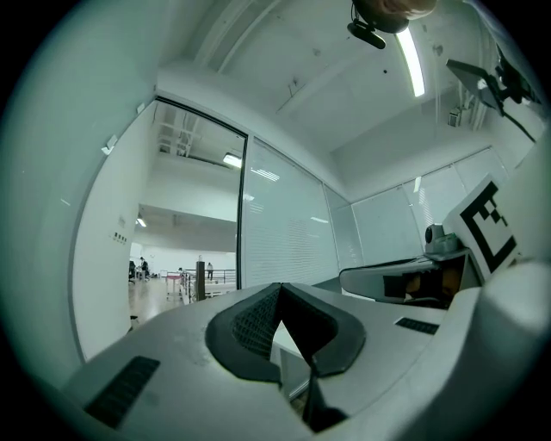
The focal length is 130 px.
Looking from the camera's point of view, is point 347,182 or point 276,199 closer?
point 276,199

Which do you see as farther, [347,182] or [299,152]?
[347,182]

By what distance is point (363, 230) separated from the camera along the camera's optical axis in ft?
7.706

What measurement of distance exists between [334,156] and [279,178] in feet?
8.307

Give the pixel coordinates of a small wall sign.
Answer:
(119, 236)

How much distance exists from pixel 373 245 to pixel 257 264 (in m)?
2.395

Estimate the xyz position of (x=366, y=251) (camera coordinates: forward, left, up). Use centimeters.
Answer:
(222.9, -174.7, -60.6)

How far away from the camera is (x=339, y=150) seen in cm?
281.5

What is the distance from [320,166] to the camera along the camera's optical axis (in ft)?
6.540

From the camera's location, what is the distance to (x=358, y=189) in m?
2.480

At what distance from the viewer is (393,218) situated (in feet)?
6.385

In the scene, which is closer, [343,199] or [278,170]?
[278,170]

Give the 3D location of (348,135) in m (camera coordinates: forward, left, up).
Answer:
(2.421, -1.603, 1.912)

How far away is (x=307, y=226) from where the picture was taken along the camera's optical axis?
1285 mm

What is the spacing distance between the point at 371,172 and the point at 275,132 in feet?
7.124

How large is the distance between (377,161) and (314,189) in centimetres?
188.6

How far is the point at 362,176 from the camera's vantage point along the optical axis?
242.9 centimetres

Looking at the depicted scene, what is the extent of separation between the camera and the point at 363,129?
7.307 ft
